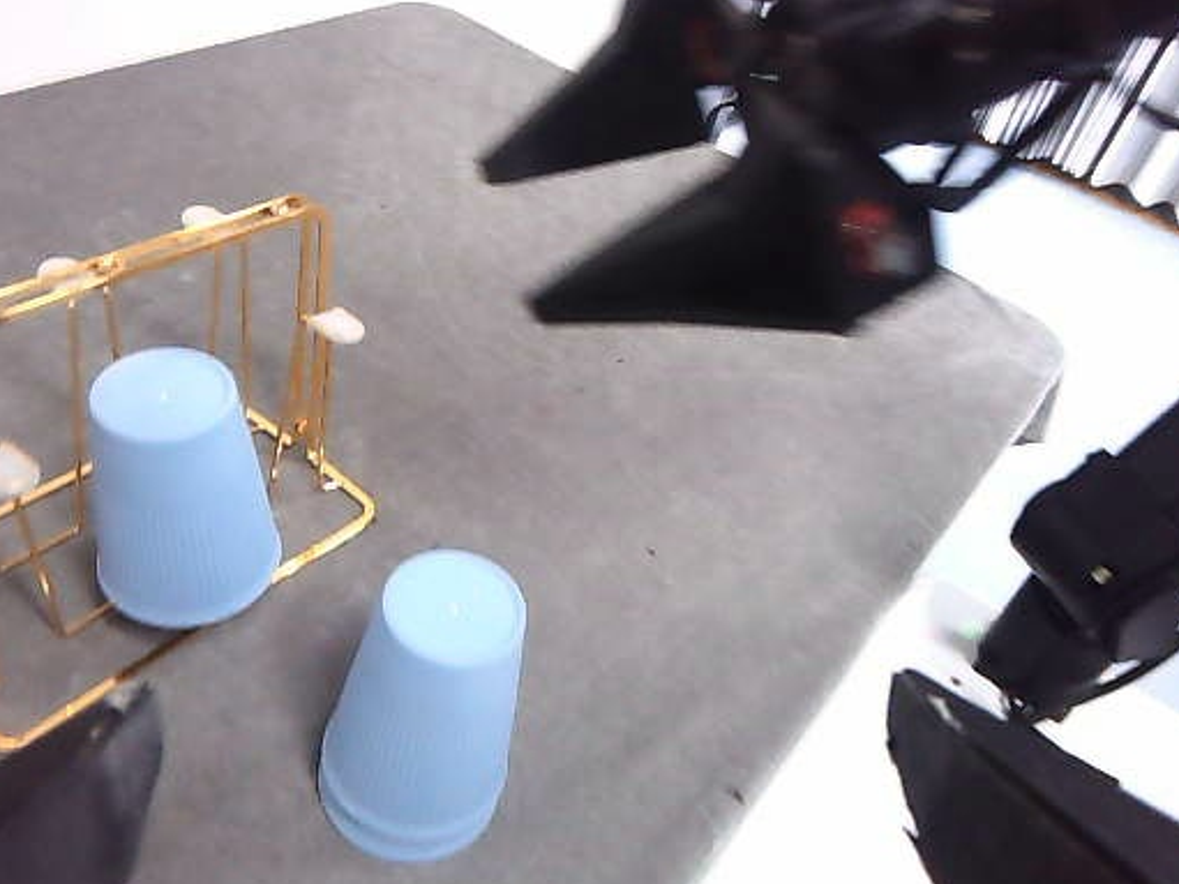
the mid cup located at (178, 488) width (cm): 7.1
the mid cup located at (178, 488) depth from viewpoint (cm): 42.9
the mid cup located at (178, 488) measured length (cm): 13.0
